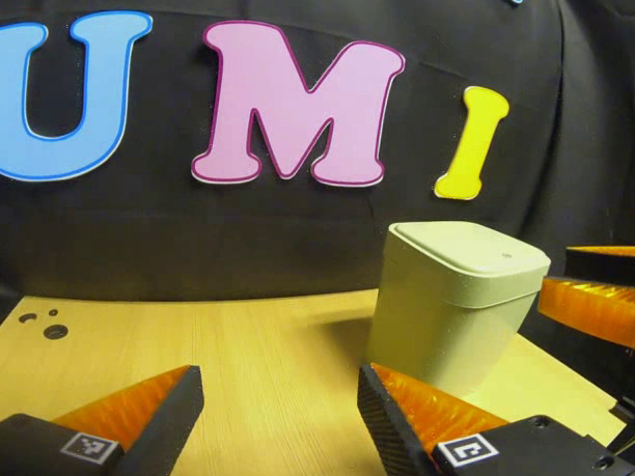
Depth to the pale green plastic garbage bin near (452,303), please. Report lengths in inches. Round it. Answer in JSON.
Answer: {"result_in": 14}
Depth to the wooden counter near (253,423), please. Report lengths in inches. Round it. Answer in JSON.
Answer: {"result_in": 16}
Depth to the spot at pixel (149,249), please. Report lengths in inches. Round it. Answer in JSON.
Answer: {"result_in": 22}
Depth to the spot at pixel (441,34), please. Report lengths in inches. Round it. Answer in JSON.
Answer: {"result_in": 19}
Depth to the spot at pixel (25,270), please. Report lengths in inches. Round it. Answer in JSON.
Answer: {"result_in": 19}
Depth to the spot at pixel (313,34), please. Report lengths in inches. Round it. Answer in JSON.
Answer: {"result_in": 17}
